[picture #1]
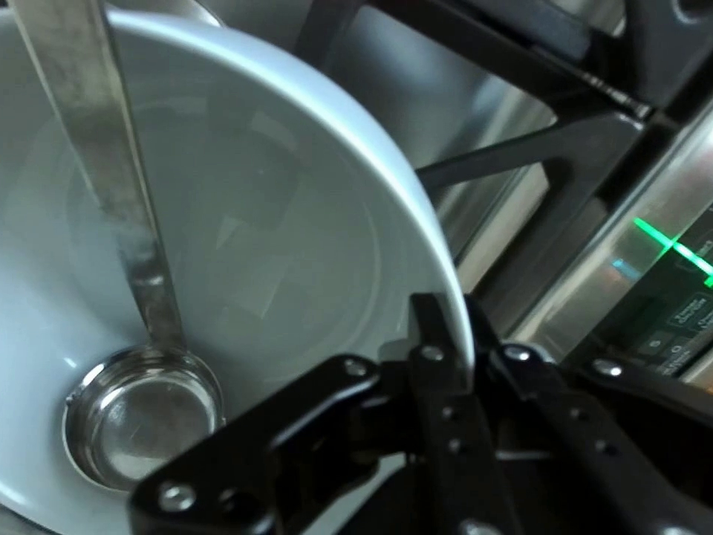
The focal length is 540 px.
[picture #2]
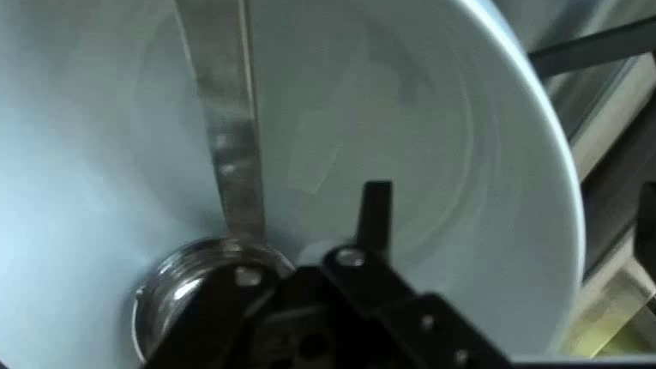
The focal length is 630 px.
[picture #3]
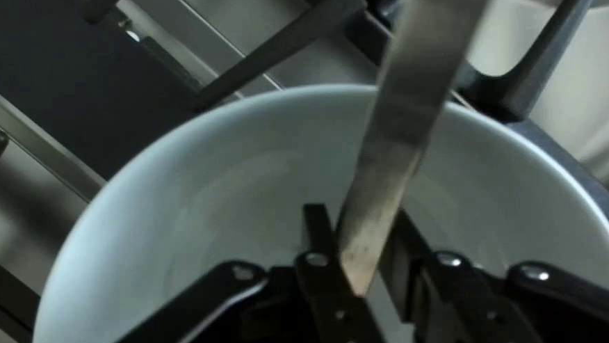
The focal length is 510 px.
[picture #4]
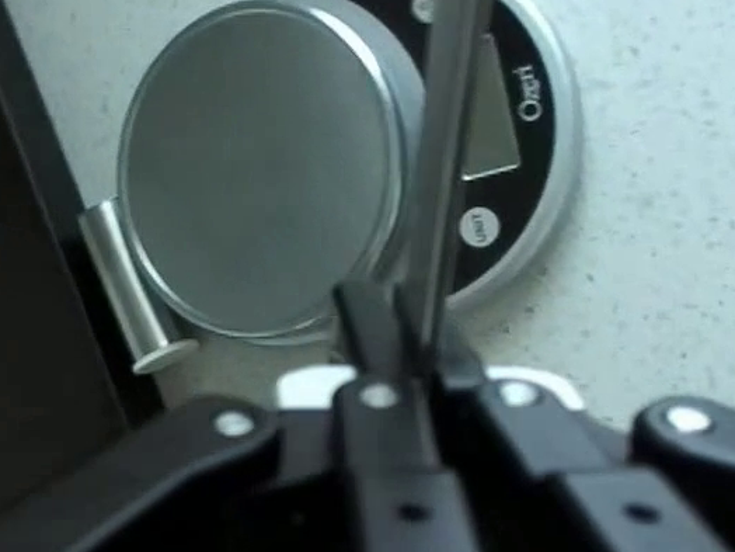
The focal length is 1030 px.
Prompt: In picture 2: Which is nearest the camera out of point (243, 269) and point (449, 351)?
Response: Point (449, 351).

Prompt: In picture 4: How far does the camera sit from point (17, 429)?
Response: Approximately 20.1 inches.

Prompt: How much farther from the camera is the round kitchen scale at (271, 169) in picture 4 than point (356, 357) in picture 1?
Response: 11.6 inches.

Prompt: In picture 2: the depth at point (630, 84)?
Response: Approximately 8.1 inches.

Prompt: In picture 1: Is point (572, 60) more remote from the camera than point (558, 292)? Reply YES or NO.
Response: NO.

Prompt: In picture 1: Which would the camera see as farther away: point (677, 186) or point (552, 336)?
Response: Point (552, 336).

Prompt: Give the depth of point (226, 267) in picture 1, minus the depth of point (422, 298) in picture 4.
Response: 2.1 inches.

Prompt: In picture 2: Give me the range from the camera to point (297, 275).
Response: Approximately 5.0 inches.

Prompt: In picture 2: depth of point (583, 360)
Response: Approximately 3.8 inches.

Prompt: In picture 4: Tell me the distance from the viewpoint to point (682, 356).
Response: Approximately 15.5 inches.

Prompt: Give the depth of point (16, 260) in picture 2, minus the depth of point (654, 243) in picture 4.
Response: -7.8 inches.

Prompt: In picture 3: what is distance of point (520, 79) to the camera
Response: Approximately 8.7 inches.

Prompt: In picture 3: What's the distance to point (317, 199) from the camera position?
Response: Approximately 7.2 inches.

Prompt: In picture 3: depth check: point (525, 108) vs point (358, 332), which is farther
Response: Point (525, 108).

